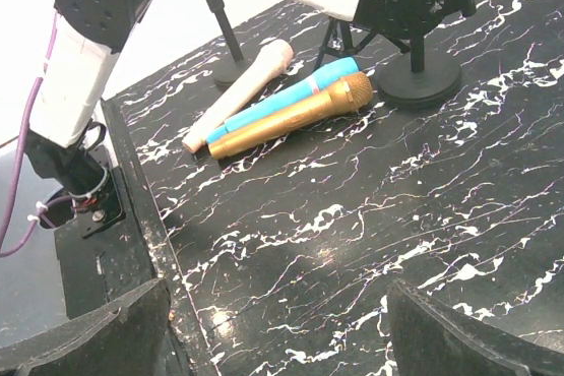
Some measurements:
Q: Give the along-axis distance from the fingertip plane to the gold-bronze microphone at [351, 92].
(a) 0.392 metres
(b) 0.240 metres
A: (a)
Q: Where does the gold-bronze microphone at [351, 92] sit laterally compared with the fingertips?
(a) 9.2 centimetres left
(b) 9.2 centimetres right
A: (b)
